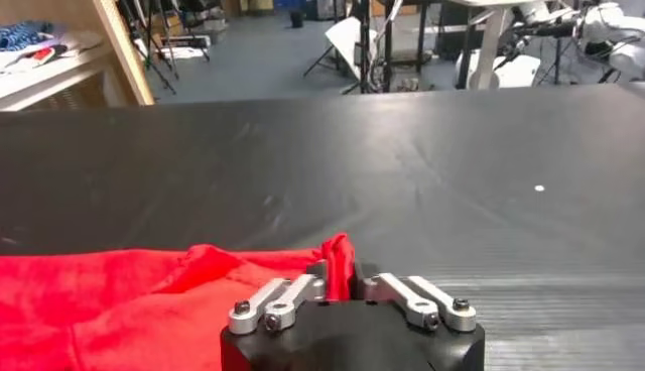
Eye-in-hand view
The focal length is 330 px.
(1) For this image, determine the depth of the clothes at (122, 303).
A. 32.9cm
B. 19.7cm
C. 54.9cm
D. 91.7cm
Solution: B
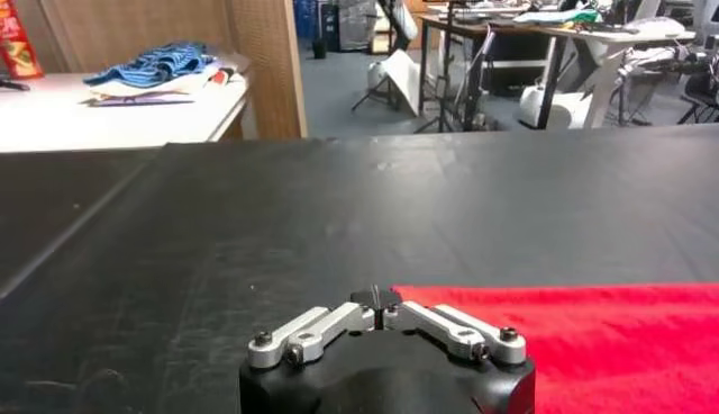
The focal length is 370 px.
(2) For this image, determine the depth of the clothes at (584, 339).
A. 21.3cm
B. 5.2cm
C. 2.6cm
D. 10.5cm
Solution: A
